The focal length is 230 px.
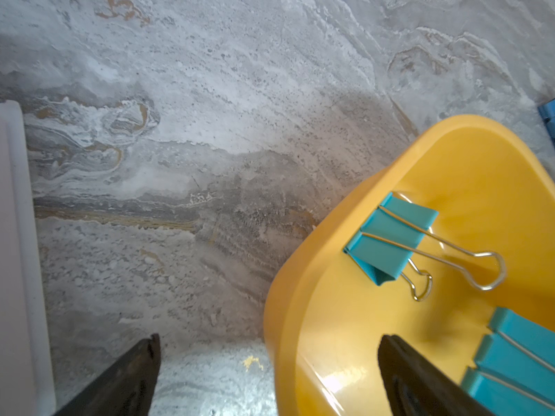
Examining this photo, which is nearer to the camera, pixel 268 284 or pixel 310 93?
pixel 268 284

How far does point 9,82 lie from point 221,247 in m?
0.126

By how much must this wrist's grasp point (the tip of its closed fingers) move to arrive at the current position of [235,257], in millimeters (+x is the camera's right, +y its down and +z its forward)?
(-21, -25, 35)

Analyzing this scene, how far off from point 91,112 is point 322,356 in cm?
17.6

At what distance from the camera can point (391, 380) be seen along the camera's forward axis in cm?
8.9

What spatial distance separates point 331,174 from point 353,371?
11.4cm

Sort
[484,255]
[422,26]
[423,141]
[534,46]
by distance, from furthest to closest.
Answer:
[534,46]
[422,26]
[484,255]
[423,141]

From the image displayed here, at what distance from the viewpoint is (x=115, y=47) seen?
124 millimetres

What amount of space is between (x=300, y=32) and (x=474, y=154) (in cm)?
12.6

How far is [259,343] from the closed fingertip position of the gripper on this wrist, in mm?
39

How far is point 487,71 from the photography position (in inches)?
8.39

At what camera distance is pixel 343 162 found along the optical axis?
0.517 feet

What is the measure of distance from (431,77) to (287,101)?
0.422ft

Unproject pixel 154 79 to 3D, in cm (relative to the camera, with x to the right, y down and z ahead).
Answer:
(-6.8, -6.7, 12.8)

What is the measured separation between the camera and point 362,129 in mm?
166

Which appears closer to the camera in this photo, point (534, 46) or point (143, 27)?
point (143, 27)

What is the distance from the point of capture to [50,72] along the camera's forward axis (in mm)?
114

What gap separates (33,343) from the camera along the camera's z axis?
9.8cm

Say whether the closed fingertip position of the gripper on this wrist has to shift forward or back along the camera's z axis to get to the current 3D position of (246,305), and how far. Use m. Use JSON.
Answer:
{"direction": "forward", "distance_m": 0.034}

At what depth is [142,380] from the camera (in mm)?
84

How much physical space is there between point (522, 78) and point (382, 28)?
15.7cm

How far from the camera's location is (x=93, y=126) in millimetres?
117

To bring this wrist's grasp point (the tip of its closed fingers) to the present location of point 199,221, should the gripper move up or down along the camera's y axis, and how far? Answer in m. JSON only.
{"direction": "up", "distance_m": 0.044}

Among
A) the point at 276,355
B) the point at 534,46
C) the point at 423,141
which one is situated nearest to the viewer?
the point at 276,355

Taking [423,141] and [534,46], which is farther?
[534,46]

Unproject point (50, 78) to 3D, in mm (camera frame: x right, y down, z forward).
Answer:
(-113, -61, 113)

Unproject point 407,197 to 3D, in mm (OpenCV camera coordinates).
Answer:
(84, -6, 155)
